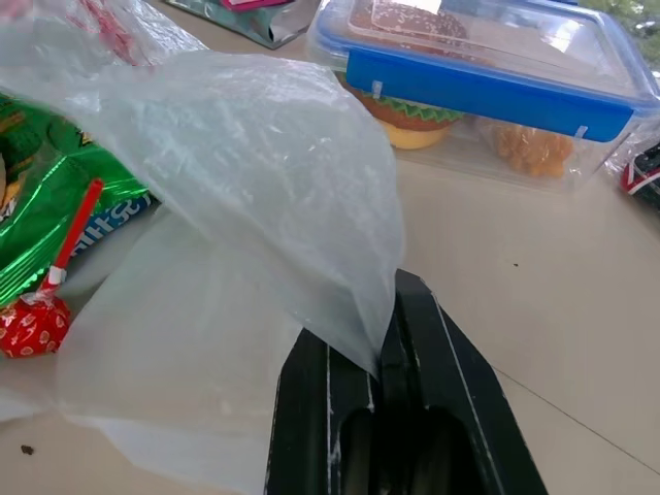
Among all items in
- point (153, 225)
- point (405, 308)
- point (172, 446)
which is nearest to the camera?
point (405, 308)

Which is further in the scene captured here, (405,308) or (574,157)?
(574,157)

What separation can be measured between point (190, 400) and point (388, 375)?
0.402 feet

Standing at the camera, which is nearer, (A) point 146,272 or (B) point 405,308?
(B) point 405,308

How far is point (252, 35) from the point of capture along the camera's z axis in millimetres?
351

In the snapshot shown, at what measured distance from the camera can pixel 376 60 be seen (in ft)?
0.710

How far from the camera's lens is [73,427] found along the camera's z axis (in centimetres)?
14.8

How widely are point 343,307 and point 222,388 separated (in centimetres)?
11.6

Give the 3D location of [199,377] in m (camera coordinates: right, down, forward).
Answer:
(-0.050, 0.053, 0.164)

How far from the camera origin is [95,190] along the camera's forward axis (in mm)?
170

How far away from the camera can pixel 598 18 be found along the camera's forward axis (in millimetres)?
268

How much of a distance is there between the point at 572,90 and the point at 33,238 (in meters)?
0.264

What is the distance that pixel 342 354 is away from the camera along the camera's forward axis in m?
0.062

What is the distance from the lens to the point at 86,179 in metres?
0.167

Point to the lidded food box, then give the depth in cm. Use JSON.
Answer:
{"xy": [485, 71], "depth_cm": 21.4}

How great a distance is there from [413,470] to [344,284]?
0.030 m

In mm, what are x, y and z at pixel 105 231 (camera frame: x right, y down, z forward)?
(-109, -8, 201)

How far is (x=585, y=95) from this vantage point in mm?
209
